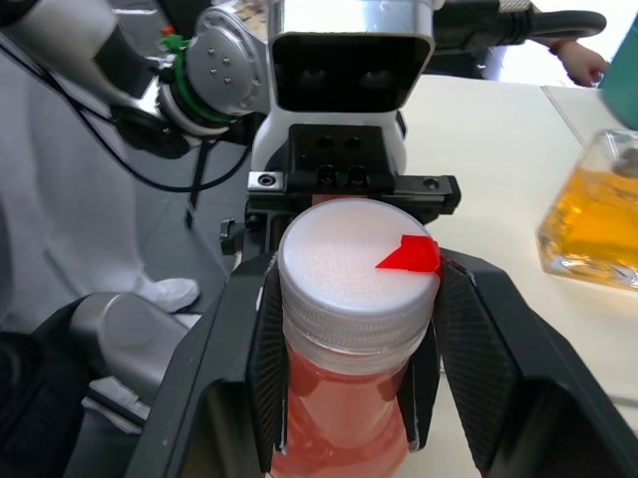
### Where along the depth axis is the cap near (357,261), counting from the camera? Answer in millimeters.
Close to 89 millimeters.

### What is the distance between the camera and the surface at (425,282)? Answer in millimeters.
It's about 85 millimeters away.

### Guess how far the surface at (365,437) is from the lens. Answer in millimeters.
I'd say 111 millimeters.

### which is deeper the surface at (359,284) or the surface at (605,103)
Looks like the surface at (605,103).

### camera distance: the surface at (27,413) less than the surface at (481,311)? Reply YES or NO.
NO

### Distance from camera to the surface at (269,462): does it exceed 100 millimeters? Reply YES or NO.
NO

